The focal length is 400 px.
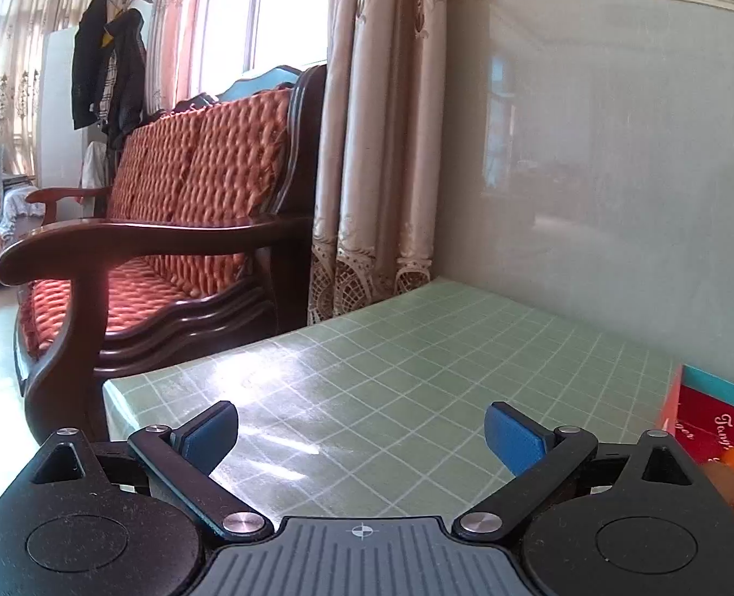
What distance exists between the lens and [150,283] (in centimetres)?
98.4

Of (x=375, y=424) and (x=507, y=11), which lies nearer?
(x=375, y=424)

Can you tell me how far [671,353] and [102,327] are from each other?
33.56 inches

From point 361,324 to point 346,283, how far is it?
21.7 centimetres

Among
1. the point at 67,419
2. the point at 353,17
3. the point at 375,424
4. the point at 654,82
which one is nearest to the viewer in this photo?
the point at 375,424

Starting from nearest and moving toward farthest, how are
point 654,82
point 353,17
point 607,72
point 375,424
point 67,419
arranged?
point 375,424 → point 654,82 → point 607,72 → point 67,419 → point 353,17

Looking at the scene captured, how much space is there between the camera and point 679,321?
17.70 inches

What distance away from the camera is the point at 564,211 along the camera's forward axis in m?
0.552

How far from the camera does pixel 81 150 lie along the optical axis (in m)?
2.060

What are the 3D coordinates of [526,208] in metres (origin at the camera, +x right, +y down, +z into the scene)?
(0.252, -0.142, 0.594)

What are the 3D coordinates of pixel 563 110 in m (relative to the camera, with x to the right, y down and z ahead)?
(0.298, -0.287, 0.515)

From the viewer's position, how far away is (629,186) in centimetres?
47.3

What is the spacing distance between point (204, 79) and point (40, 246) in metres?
1.393

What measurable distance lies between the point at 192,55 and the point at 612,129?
174.7cm

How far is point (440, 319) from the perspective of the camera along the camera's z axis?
0.501 meters

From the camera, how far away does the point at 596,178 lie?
50.6 cm

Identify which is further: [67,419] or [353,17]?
[353,17]

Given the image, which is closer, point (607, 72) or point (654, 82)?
point (654, 82)

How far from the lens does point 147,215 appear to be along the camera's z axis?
1.215 meters

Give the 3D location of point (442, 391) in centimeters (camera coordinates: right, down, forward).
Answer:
(6.7, 8.3, 34.9)

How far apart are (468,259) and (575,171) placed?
0.242 meters

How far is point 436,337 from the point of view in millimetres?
454

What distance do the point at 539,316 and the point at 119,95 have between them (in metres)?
2.051
